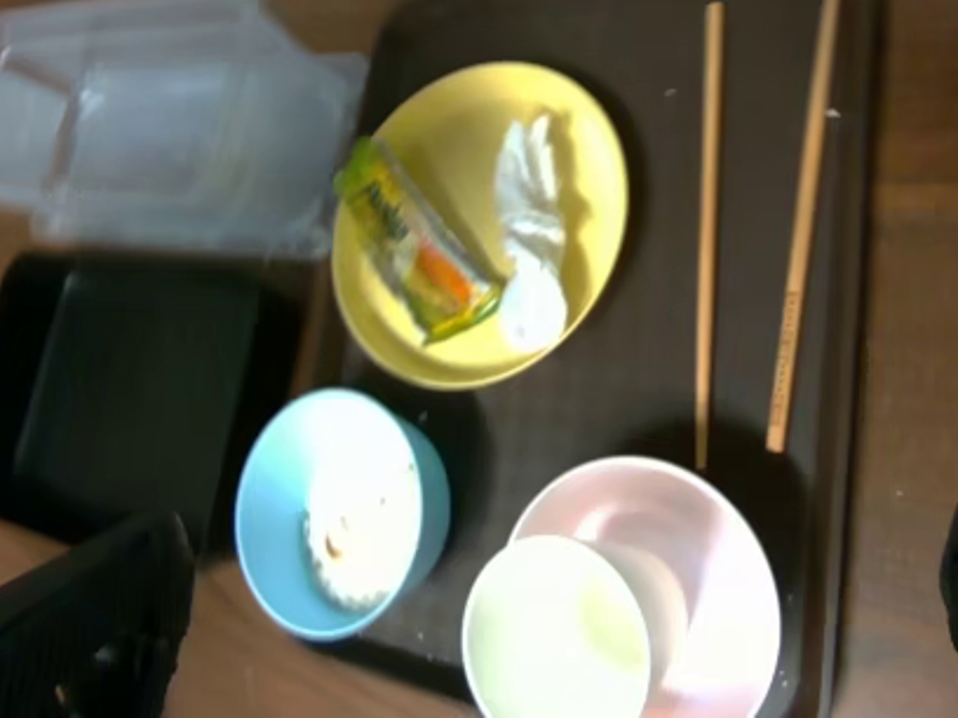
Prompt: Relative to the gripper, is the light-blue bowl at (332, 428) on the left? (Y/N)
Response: Y.

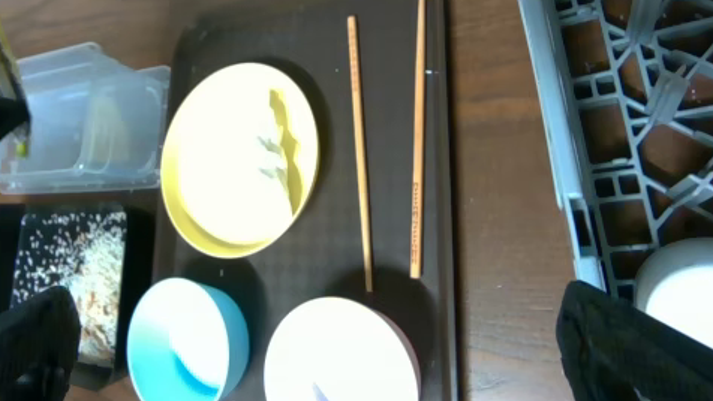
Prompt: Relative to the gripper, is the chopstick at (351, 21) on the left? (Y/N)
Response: N.

